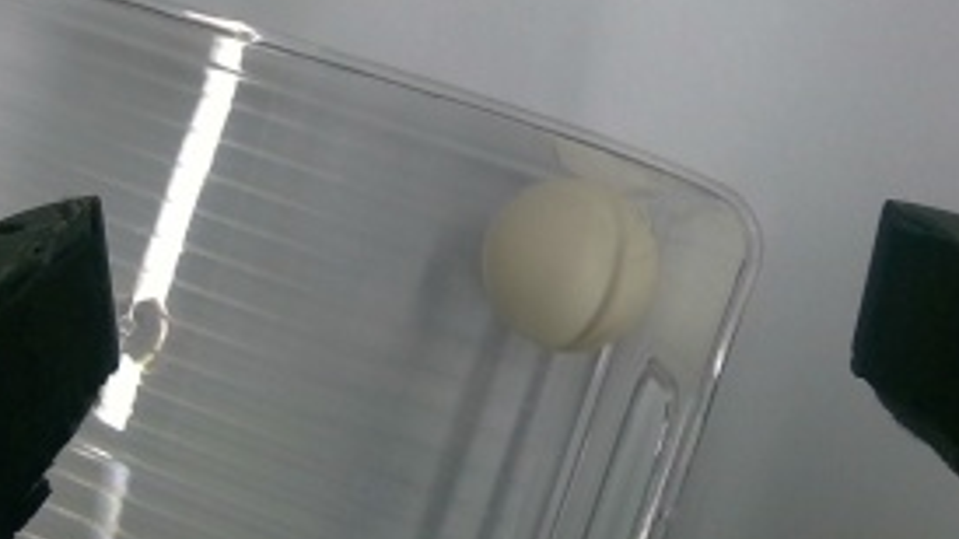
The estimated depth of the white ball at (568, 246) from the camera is 16.5 centimetres.
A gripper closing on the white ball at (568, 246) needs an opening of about 3.8 centimetres.
